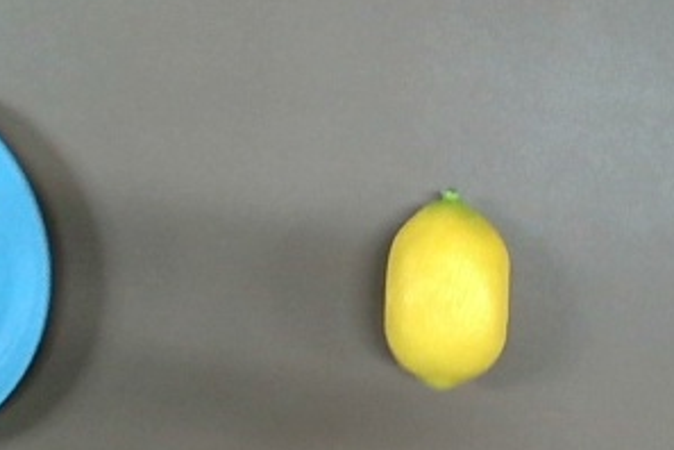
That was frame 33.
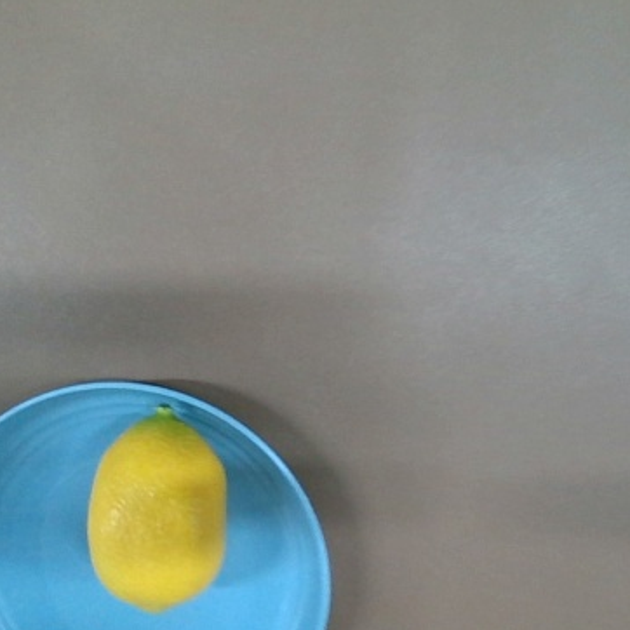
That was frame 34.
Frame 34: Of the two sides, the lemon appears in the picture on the left.
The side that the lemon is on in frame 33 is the right.
